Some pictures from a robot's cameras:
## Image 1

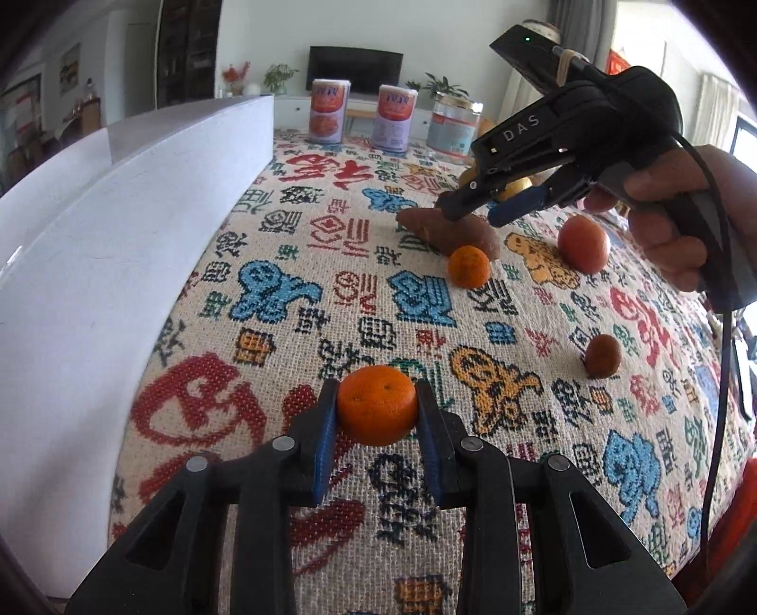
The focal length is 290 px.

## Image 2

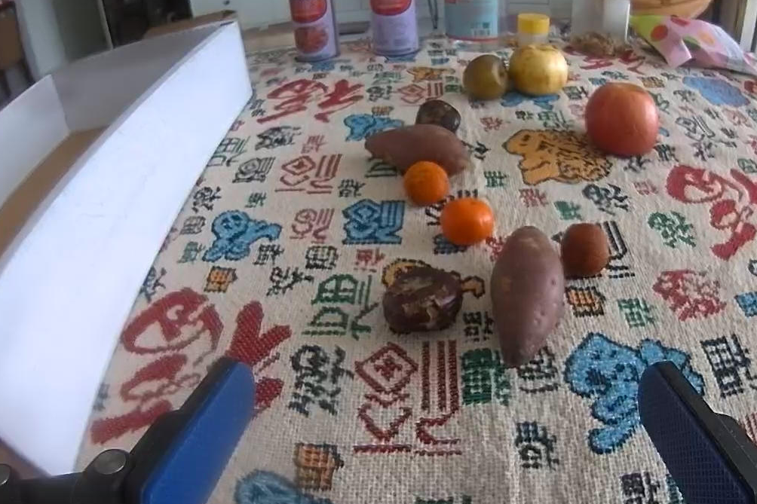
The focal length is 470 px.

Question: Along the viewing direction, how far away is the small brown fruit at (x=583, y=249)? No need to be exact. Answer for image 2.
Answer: I'd say 25 cm.

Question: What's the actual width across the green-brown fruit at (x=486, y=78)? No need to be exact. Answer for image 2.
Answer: About 5 cm.

